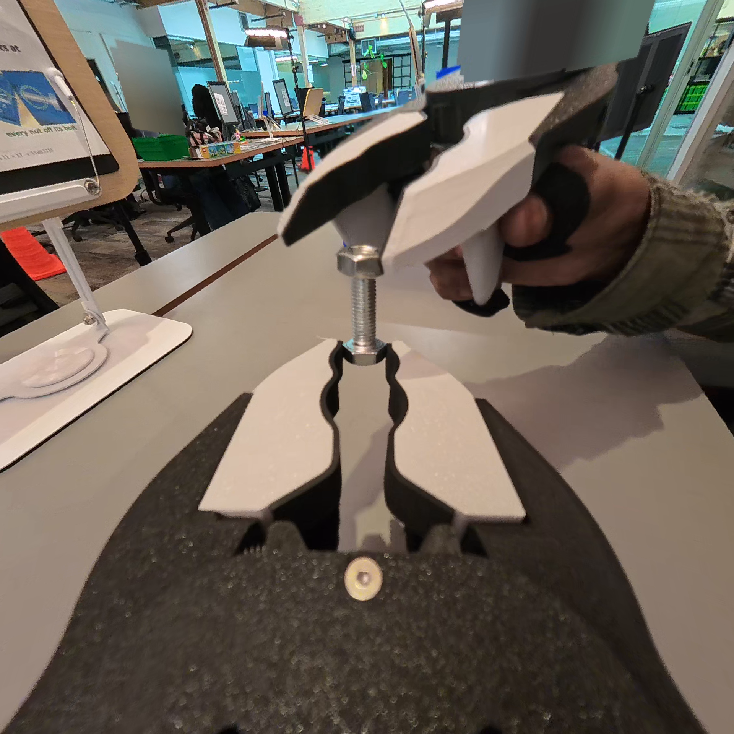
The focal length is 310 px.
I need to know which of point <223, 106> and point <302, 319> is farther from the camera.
Point <223, 106>.
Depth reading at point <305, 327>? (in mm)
367 millimetres.
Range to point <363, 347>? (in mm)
125 millimetres.
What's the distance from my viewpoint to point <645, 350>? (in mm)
299 millimetres.
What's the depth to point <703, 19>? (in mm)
3033 millimetres.
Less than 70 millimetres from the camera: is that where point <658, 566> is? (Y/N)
N.
